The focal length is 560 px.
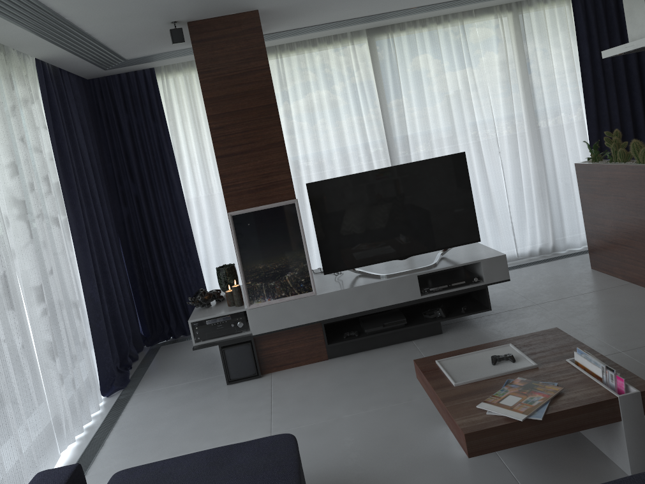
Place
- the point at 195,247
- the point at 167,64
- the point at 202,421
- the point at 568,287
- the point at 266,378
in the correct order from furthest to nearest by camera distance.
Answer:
1. the point at 195,247
2. the point at 167,64
3. the point at 568,287
4. the point at 266,378
5. the point at 202,421

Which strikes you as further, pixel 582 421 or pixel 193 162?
pixel 193 162

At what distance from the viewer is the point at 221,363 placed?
4585 mm

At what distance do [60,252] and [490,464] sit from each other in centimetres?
301

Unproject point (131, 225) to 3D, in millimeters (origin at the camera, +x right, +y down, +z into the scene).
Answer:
(-1821, -161, 5374)

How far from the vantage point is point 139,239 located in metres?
5.36

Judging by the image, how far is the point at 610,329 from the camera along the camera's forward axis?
3.75 metres

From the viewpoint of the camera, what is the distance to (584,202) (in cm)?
493

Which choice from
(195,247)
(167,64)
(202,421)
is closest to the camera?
(202,421)

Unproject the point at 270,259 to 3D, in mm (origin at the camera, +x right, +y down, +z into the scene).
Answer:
(-372, 124, 4036)

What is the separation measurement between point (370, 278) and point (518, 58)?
9.64ft

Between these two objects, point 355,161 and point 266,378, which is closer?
point 266,378

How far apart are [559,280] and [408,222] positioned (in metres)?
1.64

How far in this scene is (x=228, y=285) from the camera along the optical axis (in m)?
4.22

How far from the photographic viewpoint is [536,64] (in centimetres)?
548

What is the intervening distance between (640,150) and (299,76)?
119 inches

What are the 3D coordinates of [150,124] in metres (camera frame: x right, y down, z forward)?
(-1.61, -1.10, 5.19)

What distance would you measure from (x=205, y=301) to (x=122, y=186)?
1734 millimetres

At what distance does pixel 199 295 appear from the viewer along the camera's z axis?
428 centimetres

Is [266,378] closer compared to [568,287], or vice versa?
[266,378]

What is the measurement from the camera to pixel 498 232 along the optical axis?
18.7ft

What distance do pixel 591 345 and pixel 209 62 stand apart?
10.2 feet

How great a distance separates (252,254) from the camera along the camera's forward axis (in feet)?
13.2
